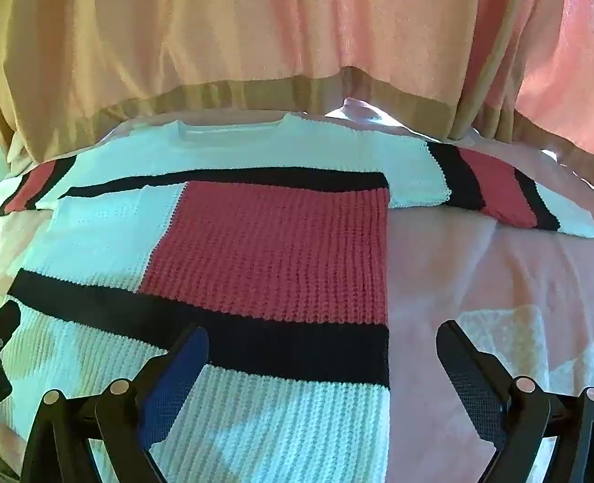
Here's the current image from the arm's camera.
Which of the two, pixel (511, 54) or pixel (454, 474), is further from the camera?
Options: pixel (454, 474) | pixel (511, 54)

pixel (511, 54)

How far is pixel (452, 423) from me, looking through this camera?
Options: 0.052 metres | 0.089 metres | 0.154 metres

0.154 metres

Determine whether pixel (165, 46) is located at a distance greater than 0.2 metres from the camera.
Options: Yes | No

Yes

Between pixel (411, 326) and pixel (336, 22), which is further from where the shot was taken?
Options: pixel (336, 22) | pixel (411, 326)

pixel (336, 22)

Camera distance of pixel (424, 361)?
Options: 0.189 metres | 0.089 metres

0.189 metres

